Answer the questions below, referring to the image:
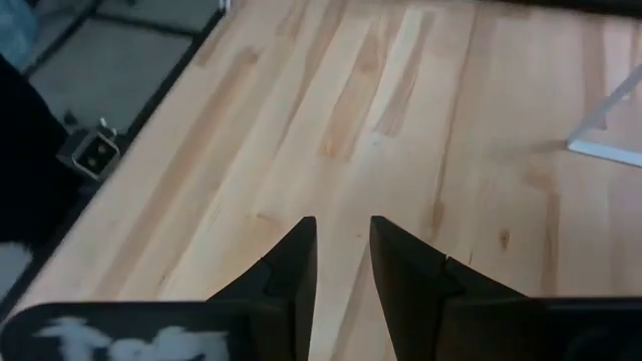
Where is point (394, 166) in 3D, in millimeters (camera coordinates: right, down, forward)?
(86, -13, 371)

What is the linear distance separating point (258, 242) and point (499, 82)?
357mm

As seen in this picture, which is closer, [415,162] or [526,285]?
[526,285]

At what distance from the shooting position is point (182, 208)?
1.215 ft

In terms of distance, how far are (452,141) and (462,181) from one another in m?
0.051

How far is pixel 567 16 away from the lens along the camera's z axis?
0.457 meters

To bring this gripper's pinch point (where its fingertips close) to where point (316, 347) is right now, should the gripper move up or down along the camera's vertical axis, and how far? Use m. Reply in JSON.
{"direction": "down", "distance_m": 0.135}

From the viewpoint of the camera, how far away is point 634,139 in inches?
14.20

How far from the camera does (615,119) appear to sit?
14.73 inches

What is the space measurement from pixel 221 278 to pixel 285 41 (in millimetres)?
345

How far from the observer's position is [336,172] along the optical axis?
1.227 feet

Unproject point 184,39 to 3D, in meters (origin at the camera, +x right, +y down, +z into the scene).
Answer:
(-0.757, -0.777, 1.815)

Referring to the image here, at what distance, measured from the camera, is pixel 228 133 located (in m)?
0.413

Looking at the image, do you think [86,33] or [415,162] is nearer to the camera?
[415,162]

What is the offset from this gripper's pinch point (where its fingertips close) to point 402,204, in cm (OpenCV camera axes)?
(7.9, 0.9, 24.0)

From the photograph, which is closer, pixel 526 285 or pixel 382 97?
pixel 526 285

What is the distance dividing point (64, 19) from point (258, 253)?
2.489 m

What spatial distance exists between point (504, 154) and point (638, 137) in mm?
150

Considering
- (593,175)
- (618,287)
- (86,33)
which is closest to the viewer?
(618,287)

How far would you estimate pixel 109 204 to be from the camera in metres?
0.380

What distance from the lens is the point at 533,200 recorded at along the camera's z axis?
339mm

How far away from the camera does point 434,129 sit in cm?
38.9

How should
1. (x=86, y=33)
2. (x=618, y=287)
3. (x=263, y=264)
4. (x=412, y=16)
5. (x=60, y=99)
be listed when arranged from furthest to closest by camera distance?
(x=86, y=33) > (x=60, y=99) > (x=412, y=16) > (x=618, y=287) > (x=263, y=264)

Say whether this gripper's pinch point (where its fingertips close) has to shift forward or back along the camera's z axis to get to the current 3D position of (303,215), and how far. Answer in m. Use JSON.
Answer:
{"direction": "forward", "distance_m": 0.245}

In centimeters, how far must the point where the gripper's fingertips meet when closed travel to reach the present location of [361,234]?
23.4

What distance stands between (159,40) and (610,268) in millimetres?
2111

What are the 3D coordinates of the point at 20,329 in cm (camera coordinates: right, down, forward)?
(-3.2, 1.6, 3.5)
